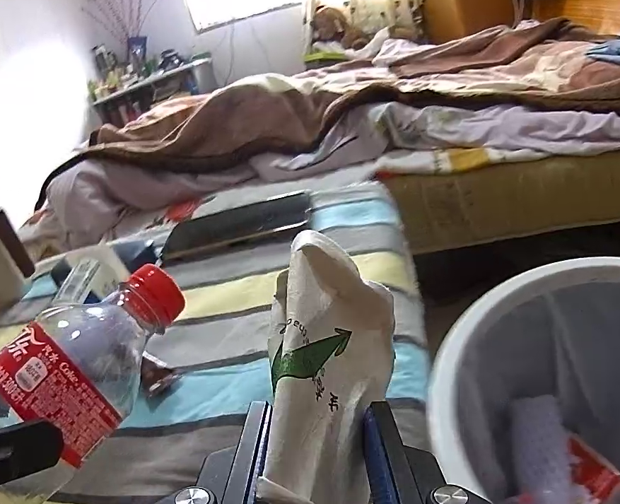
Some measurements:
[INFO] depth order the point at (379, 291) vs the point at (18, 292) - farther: The point at (18, 292)
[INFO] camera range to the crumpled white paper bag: 4.1 inches
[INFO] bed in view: True
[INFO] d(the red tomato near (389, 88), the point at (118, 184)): No red tomato visible
